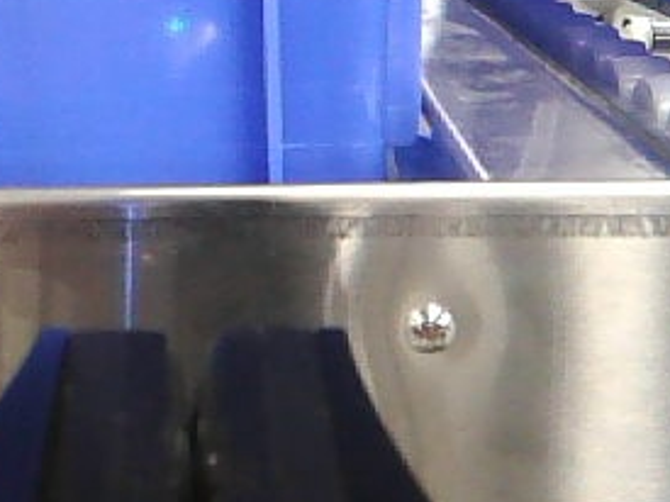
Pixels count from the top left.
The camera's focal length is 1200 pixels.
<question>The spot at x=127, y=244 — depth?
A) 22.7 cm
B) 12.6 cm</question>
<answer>A</answer>
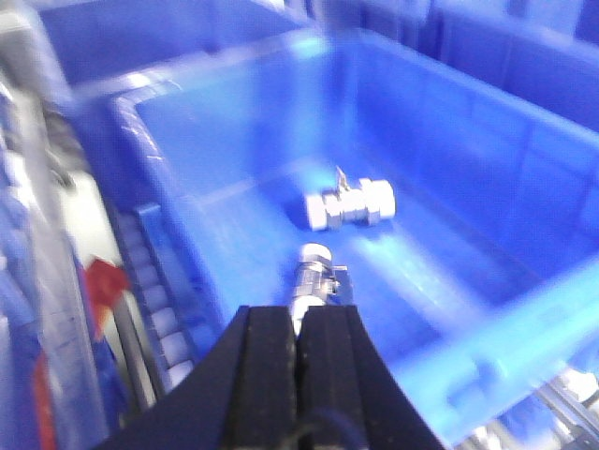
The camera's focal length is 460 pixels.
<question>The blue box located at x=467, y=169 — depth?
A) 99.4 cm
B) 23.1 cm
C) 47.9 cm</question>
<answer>C</answer>
